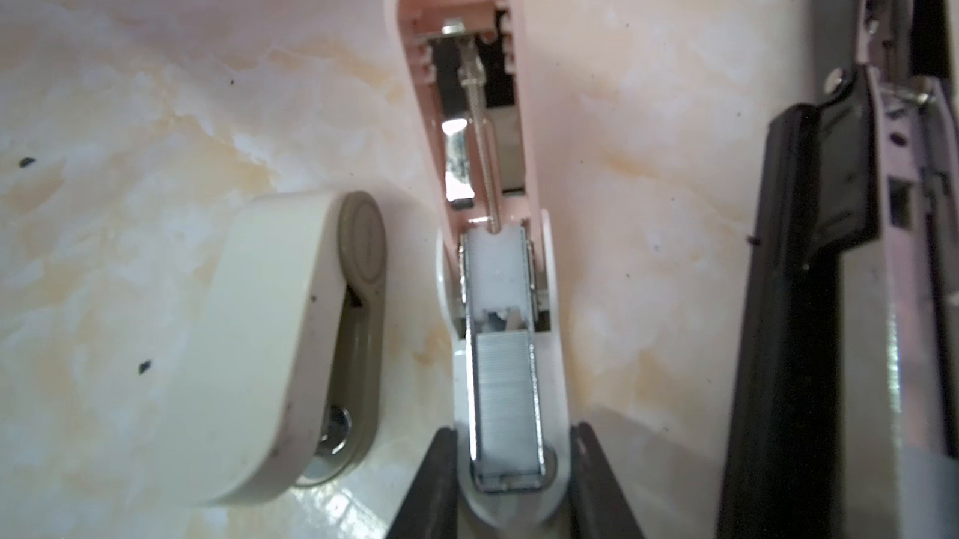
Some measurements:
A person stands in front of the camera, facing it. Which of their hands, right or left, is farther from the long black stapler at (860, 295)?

right

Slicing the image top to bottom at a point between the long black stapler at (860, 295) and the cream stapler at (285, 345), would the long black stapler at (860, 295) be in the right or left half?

right

